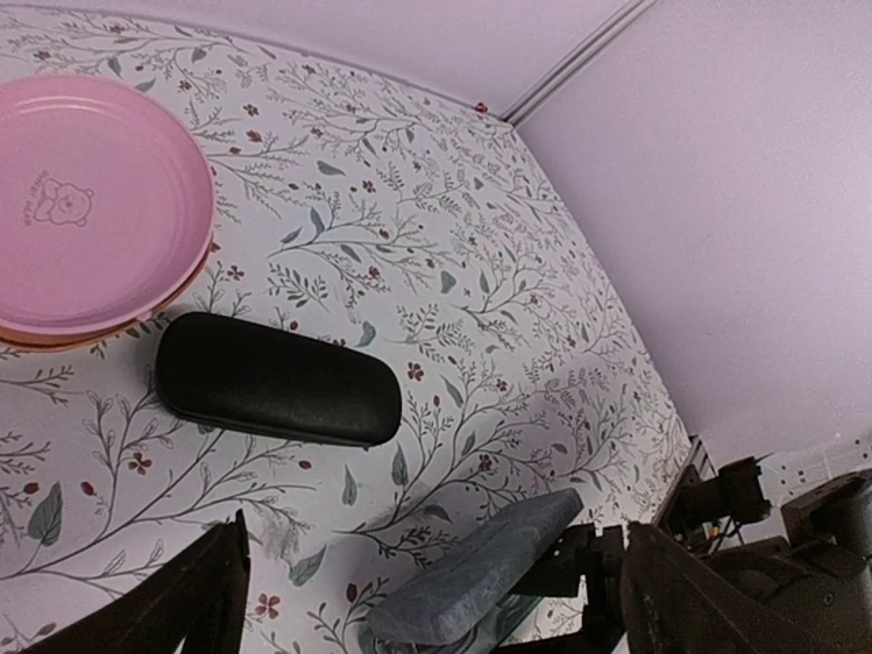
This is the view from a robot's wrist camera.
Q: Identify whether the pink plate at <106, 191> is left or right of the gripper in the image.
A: From what I can see, left.
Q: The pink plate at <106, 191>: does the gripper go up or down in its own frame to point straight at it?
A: Move up.
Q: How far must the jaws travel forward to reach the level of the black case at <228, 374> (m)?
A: Looks like 0.136 m.
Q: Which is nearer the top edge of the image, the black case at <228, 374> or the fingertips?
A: The black case at <228, 374> is nearer the top of the image than the fingertips.
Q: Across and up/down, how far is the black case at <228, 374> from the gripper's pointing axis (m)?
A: Go 0.111 m left and 0.039 m down.
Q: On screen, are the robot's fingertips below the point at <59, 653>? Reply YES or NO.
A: NO.
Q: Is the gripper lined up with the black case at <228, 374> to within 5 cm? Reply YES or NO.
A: NO
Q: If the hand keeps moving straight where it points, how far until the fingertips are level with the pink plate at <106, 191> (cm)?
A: 18.9 cm in the pointing direction.
